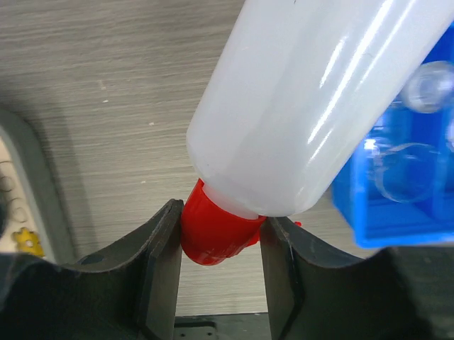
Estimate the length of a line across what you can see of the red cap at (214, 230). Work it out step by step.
Real size: about 3.4 cm
Edge pixels: (182, 212), (244, 247)
Apparent size = sqrt((244 - 182)^2 + (247 - 212)^2) = 71 px
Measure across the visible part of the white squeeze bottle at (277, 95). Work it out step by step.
Real size: about 5.7 cm
Edge pixels: (222, 54), (352, 152)
Apparent size = sqrt((352 - 222)^2 + (152 - 54)^2) = 163 px
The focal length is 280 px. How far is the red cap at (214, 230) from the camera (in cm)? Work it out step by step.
Distance from the camera = focal length * real size / apparent size = 280 * 3.4 / 71 = 13.4 cm
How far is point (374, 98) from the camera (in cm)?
8.9
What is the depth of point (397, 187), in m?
0.33
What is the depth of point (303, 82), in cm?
8.7
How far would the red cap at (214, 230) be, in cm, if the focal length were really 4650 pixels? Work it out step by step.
Distance from the camera = focal length * real size / apparent size = 4650 * 3.4 / 71 = 222.7 cm
